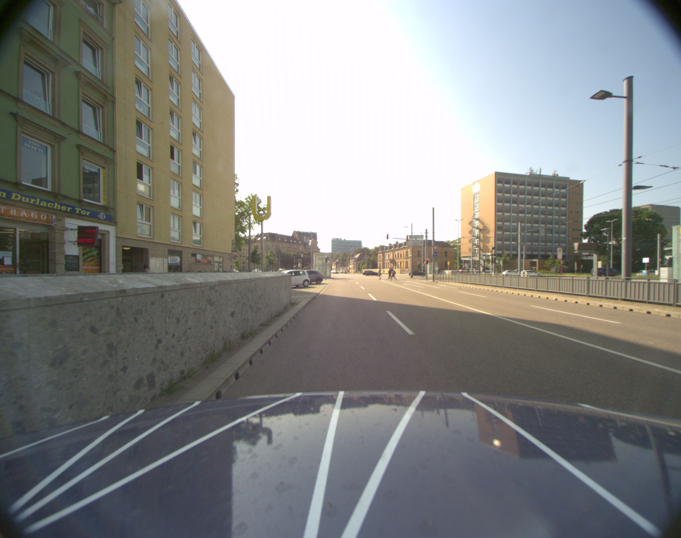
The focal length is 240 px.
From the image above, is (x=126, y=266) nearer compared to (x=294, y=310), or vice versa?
(x=294, y=310)

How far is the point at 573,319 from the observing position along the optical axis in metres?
7.59

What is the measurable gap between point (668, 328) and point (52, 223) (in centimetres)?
2289

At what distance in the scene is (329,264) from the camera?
3893cm

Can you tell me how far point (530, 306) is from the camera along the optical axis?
10210 millimetres

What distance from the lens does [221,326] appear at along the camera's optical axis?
408cm

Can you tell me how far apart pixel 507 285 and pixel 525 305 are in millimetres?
6546

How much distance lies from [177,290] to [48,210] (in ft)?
44.1

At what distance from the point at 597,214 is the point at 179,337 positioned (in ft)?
360

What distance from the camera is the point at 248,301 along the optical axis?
17.6 feet

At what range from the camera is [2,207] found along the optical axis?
9249 millimetres

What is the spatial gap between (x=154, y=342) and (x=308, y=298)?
34.3ft

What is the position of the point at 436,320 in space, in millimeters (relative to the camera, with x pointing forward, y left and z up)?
(7386, -2926, -1505)

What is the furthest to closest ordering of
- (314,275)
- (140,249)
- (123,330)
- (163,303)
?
(314,275) → (140,249) → (163,303) → (123,330)

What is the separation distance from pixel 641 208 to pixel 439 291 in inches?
3916

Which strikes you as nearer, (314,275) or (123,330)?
(123,330)

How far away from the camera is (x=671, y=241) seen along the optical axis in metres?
15.9

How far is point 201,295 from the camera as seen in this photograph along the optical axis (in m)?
3.53

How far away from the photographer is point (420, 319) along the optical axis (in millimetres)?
7527

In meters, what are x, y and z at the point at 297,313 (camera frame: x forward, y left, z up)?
(8.38, 1.56, -1.46)

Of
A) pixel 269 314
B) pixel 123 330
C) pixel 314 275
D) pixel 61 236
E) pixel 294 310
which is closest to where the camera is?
pixel 123 330

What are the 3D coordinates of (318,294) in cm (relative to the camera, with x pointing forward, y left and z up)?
(1486, 148, -143)

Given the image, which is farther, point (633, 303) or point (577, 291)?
point (577, 291)
